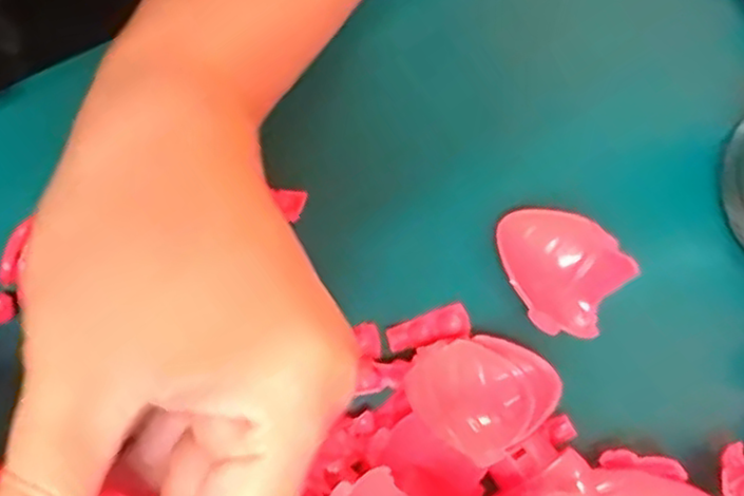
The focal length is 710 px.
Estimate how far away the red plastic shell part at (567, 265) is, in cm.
24.4
